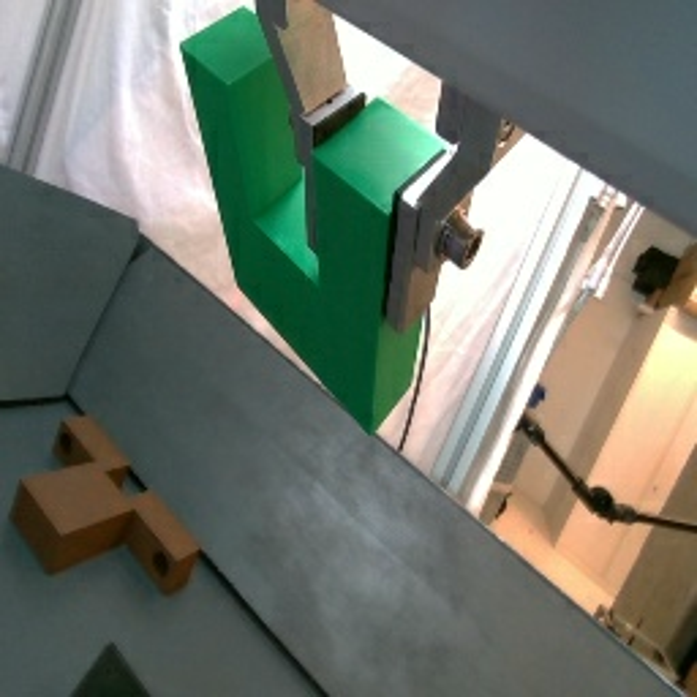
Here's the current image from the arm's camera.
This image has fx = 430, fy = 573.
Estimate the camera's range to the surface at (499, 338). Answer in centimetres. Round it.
54 centimeters
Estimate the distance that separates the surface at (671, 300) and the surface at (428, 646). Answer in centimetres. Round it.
495 centimeters
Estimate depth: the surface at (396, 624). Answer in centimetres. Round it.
41 centimeters
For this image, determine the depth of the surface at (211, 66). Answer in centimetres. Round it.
15 centimeters
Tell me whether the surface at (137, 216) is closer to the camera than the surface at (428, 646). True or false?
false
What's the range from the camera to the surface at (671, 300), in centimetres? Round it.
416 centimeters
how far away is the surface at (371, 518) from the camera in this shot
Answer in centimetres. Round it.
46 centimeters
